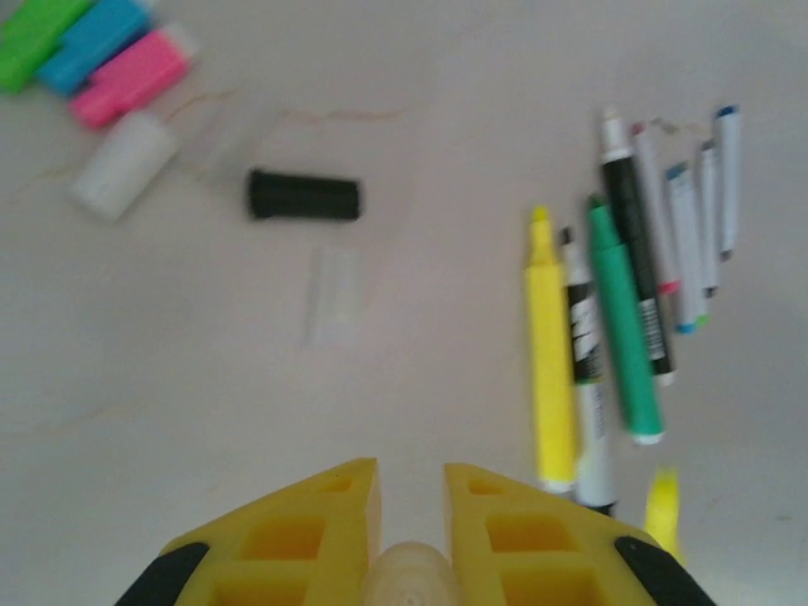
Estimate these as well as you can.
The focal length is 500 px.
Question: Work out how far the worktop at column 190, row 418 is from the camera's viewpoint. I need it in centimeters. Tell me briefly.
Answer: 15.9 centimetres.

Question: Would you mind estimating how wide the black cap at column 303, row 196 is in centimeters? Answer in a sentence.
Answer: I'd put it at 1.5 centimetres.

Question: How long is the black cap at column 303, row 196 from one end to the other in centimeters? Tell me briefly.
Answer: Roughly 3.8 centimetres.

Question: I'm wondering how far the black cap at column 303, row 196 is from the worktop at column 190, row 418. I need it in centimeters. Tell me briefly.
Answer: Best guess: 8.1 centimetres.

